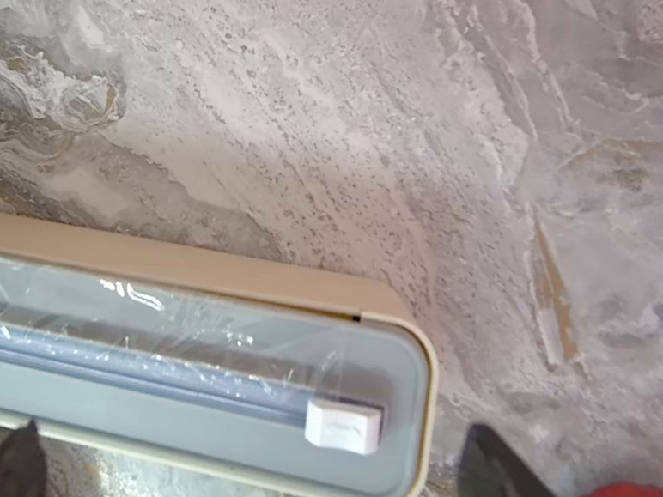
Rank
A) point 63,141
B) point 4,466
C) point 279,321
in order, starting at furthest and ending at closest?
1. point 63,141
2. point 279,321
3. point 4,466

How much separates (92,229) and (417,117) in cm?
13.8

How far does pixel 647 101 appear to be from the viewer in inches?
9.18

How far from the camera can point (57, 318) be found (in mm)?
175

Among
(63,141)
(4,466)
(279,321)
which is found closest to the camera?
(4,466)

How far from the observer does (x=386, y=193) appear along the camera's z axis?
0.23 m

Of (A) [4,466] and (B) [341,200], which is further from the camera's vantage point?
(B) [341,200]

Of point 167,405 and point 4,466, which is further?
point 167,405

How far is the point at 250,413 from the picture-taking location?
0.18 m

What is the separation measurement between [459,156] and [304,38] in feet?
0.25

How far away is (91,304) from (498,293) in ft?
0.50

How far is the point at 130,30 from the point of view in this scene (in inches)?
8.79

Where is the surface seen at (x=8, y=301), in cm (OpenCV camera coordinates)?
(-10.2, 1.6, 17.4)

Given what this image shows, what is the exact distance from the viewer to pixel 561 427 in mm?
249

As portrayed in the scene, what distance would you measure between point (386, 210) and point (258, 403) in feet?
0.30

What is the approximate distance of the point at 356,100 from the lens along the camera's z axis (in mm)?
230

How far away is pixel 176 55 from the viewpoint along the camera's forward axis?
225 mm

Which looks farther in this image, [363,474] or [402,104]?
[402,104]

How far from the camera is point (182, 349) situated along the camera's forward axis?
0.579 ft

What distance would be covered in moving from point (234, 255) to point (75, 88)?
9.5 centimetres

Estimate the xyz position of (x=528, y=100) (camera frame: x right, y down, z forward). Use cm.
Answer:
(7.5, -5.5, 23.2)

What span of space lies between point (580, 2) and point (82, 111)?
20.3 centimetres

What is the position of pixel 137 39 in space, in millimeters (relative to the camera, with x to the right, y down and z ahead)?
(-81, -82, 224)
